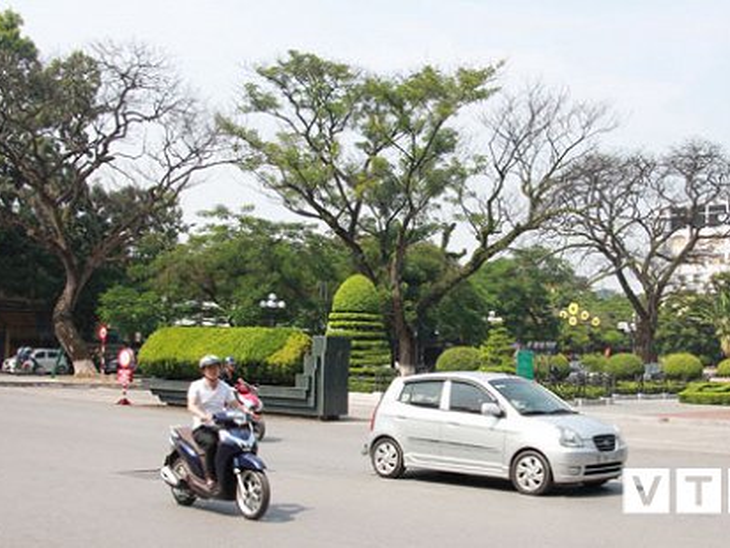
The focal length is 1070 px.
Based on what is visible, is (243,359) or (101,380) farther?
(101,380)

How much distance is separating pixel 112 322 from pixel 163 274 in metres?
4.78

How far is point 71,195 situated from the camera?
169 feet

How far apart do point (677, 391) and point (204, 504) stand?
3277cm

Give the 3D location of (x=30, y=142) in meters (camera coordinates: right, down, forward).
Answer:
(-14.68, -5.81, 48.44)

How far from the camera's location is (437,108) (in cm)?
4599

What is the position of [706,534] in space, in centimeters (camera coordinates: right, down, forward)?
(317, 243, 978)

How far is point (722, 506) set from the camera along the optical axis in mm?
11672

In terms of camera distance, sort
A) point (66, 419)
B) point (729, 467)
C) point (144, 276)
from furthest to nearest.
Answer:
point (144, 276), point (66, 419), point (729, 467)

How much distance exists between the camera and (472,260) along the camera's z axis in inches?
1913

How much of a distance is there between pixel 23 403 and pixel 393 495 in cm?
2089

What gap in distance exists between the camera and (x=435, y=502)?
38.6 ft

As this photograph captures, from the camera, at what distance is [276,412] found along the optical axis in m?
27.9

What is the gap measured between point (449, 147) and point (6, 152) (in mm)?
19142

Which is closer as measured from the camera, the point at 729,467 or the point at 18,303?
the point at 729,467

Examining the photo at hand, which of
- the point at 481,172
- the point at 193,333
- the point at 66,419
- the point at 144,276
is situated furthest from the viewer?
the point at 144,276

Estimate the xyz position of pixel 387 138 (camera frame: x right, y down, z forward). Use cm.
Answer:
(101, -591, 4689)

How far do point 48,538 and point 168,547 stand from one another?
1144mm

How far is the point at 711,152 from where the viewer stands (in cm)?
5055

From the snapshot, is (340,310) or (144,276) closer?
(340,310)

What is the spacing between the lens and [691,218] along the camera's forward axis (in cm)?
5114

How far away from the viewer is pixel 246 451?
34.9ft

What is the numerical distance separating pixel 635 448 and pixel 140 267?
44050 millimetres
